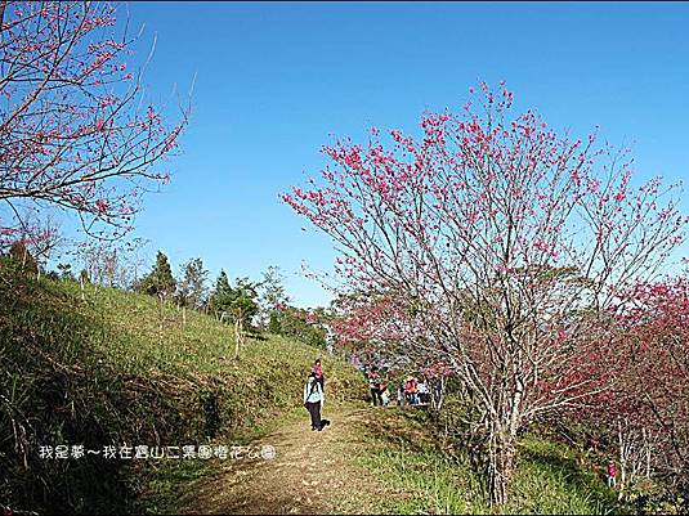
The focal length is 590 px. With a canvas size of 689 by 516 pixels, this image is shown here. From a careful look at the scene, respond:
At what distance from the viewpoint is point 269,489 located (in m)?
6.02

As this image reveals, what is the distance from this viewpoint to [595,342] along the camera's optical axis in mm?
6368

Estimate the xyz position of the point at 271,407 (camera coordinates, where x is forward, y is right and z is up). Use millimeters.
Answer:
(11324, -1400, -2857)

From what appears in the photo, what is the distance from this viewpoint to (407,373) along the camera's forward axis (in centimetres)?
979

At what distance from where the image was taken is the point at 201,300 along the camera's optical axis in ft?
79.5

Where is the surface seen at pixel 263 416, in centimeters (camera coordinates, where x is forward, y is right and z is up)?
(1070, -146, -286)

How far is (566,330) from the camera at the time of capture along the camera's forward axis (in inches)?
239

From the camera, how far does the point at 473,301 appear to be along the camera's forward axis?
241 inches

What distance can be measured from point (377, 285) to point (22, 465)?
3791mm

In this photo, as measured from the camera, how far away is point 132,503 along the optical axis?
5.84 meters

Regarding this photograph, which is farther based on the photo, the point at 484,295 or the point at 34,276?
the point at 34,276

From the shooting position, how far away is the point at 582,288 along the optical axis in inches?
237

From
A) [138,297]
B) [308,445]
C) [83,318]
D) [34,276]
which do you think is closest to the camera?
[308,445]

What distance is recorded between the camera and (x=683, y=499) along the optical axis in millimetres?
5490

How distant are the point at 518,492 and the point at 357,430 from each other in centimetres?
373

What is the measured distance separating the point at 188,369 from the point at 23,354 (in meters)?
3.93

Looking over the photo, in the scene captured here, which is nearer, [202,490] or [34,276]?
[202,490]

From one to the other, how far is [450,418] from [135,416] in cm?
586

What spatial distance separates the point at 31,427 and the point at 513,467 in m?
4.59

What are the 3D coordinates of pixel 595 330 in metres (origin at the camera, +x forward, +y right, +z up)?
(6.14, 2.63, -0.76)

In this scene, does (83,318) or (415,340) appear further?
(83,318)

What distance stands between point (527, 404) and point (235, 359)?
8.18m

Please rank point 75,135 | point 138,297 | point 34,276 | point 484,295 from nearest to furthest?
1. point 75,135
2. point 484,295
3. point 34,276
4. point 138,297
